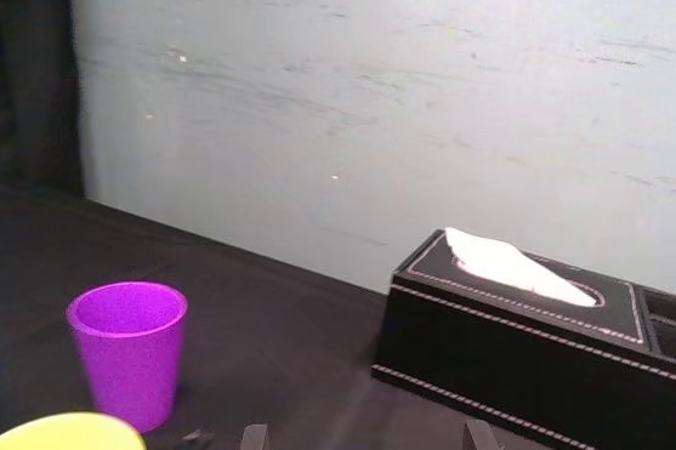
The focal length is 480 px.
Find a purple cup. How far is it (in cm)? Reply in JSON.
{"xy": [128, 324], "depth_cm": 32.0}
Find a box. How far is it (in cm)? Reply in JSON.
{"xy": [611, 382], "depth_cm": 30.6}
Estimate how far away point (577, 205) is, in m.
0.638
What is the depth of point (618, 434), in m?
0.316
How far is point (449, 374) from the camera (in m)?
0.357
